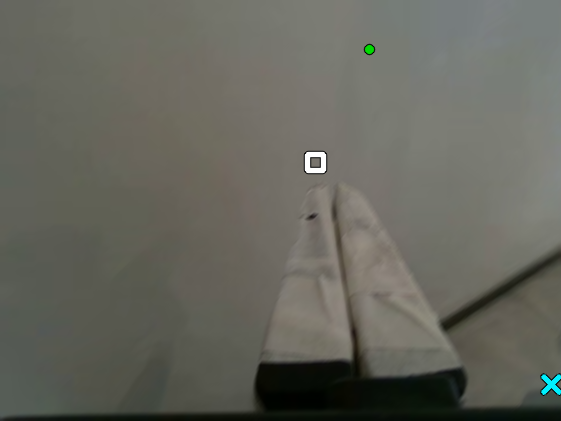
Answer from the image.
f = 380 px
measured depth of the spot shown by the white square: 434 mm
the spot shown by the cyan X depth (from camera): 696 mm
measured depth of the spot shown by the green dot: 375 mm
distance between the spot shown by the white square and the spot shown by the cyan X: 668 mm
